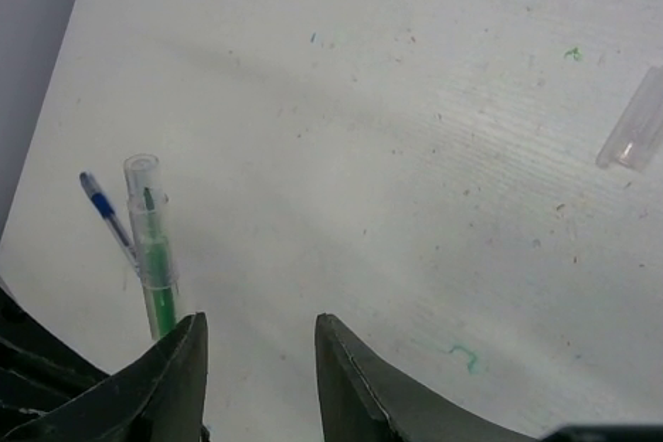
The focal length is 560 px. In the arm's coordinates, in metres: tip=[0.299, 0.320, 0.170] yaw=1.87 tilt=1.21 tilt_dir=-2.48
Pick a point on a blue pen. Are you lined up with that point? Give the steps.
Blue pen: at (88, 180)
Where the gripper would land if lowered vertically: (492, 318)
Offset right in the picture ≈ -0.368 m
Offset up in the picture ≈ 0.141 m
Picture right, in the arm's axes = (cos(yaw), sin(yaw)) = (cos(1.87), sin(1.87)) = (-0.295, 0.956)
Picture up, in the arm's axes = (-sin(yaw), cos(yaw)) = (-0.956, -0.295)
Move = offset right × picture right + offset up × picture up = -0.368 × (-0.295, 0.956) + 0.141 × (-0.956, -0.295) = (-0.026, -0.393) m
New position = tip + move = (0.299, 0.320) + (-0.026, -0.393) = (0.273, -0.073) m
Distance to move = √((-0.026)² + (-0.393)²) = 0.394 m
Lined up (within 0.02 m)? 0.394 ≥ 0.02, so no
